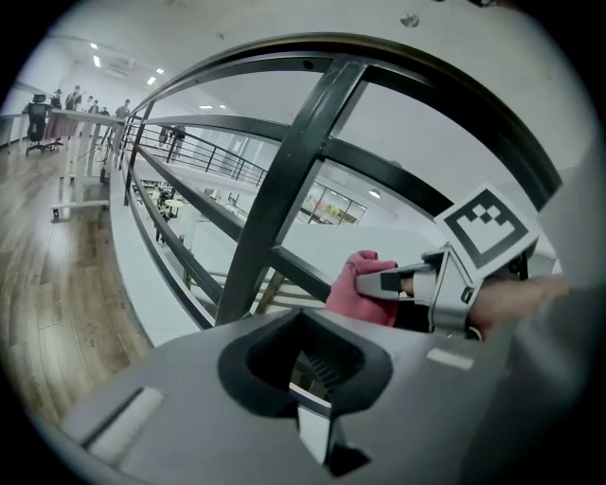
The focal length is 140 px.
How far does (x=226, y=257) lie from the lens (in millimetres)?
2163

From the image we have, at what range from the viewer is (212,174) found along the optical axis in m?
3.468

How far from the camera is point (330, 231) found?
159.5 centimetres

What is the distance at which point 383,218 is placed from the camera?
6.049 meters

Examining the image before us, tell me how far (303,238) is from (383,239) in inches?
35.35

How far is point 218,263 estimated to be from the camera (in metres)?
2.248

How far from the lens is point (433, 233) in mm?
2305

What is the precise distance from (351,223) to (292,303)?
19.353 feet

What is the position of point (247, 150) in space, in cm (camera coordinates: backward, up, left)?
(-494.6, 362.1, 207.0)

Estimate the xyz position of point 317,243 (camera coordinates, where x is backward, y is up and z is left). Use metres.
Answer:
(-1.655, -0.031, -0.207)

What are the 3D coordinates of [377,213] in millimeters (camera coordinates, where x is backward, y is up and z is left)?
(-6146, 1293, -3607)

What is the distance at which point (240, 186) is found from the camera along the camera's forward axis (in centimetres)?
461.9

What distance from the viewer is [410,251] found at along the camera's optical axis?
1.303 metres

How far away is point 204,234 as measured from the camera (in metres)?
2.324
